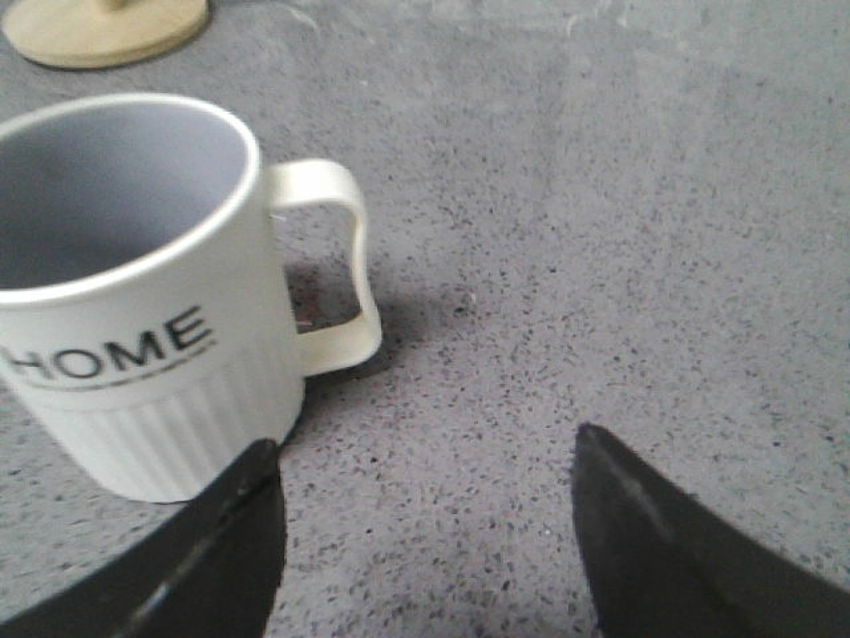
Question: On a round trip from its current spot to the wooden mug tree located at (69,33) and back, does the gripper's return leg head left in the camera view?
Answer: no

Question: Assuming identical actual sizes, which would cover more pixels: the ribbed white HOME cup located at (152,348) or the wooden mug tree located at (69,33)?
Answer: the ribbed white HOME cup

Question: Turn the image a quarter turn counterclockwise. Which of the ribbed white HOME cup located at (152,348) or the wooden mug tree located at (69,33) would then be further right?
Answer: the ribbed white HOME cup

